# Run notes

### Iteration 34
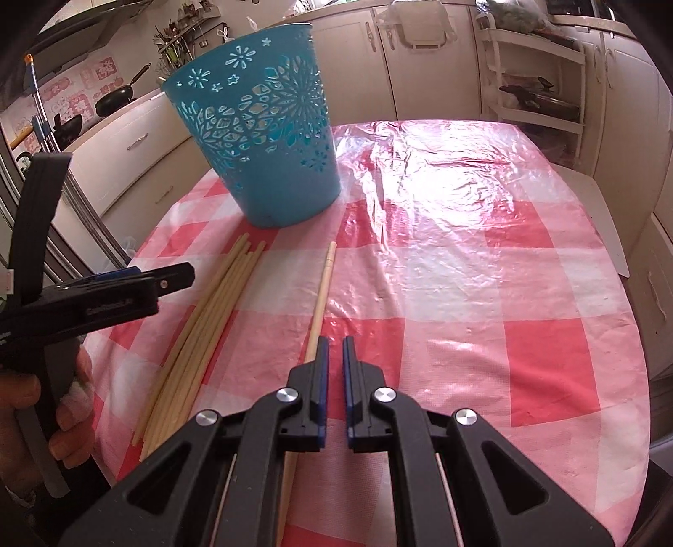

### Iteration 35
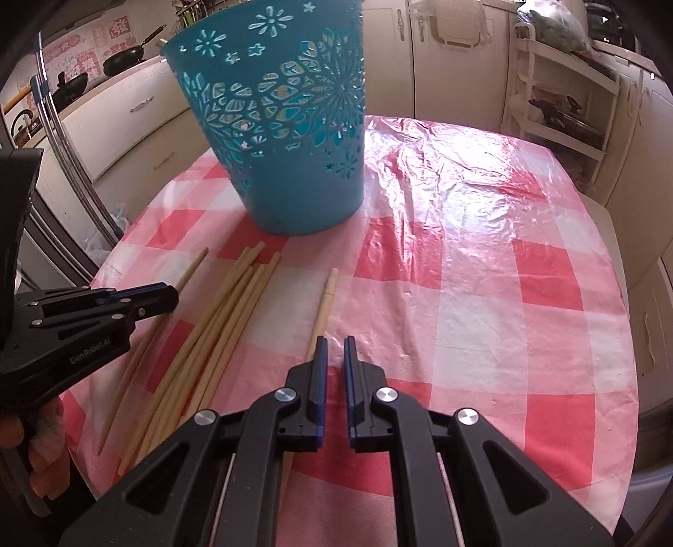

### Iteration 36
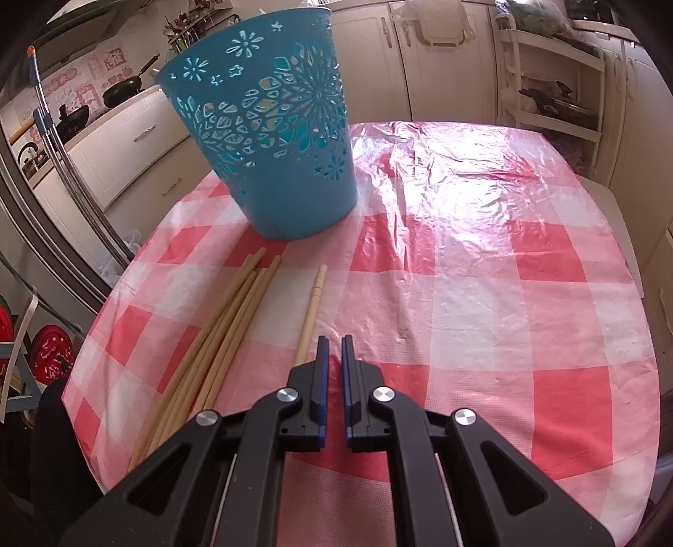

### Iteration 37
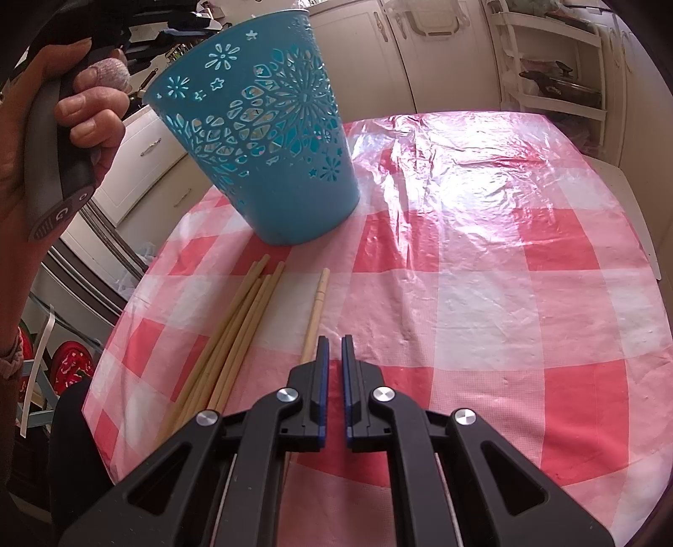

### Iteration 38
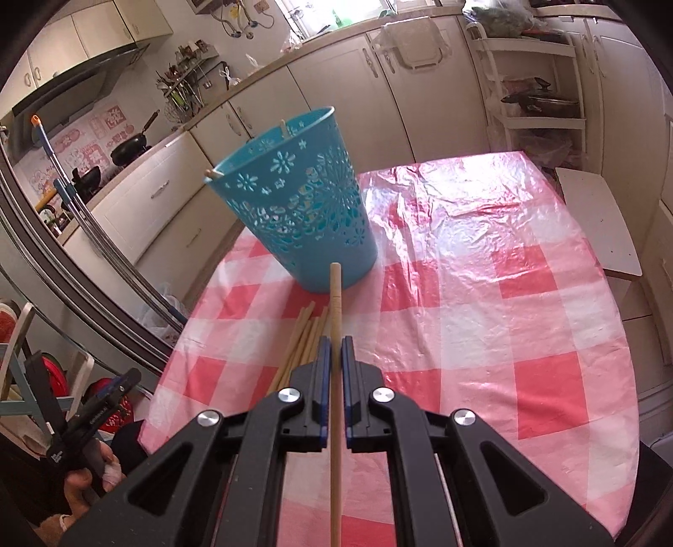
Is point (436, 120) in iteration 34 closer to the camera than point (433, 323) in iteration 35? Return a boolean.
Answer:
False
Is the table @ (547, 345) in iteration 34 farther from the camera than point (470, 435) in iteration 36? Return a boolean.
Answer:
True
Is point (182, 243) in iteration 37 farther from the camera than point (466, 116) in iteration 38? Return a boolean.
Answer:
False
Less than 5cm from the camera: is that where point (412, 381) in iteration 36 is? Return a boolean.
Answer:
False
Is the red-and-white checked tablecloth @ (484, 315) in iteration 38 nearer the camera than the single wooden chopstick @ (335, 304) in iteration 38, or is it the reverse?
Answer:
The single wooden chopstick.
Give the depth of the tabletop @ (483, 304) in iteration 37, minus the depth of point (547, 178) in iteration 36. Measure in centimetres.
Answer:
-5.7cm.
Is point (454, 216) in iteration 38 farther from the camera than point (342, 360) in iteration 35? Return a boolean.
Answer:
True
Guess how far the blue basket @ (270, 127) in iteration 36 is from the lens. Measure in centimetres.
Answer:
12.3cm.
